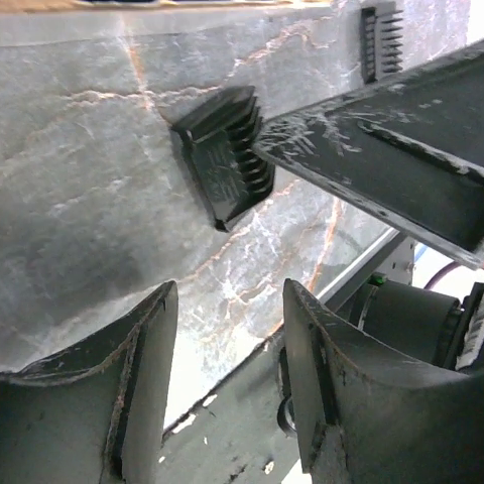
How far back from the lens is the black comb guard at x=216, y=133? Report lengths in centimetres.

15.4 cm

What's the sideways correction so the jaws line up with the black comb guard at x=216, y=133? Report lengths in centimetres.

left: 0.5 cm

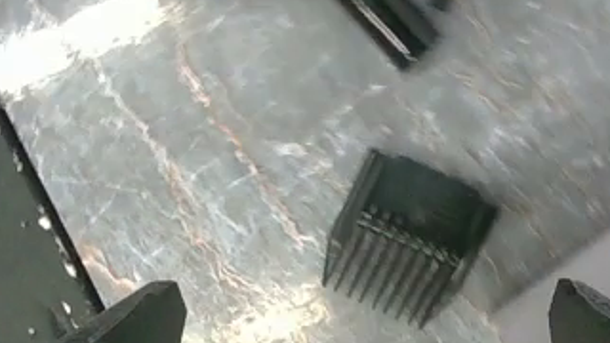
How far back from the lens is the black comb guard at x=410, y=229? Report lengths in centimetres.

25.2 cm

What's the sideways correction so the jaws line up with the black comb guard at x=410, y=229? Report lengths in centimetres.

right: 1.4 cm

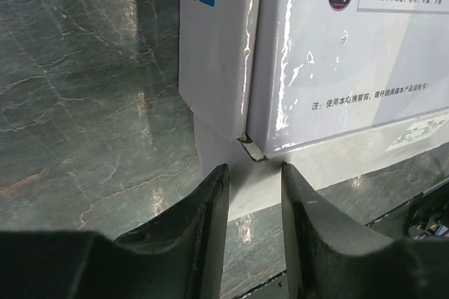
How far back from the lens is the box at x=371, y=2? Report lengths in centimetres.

13.7 cm

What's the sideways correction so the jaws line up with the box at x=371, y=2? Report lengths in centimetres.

right: 4.8 cm

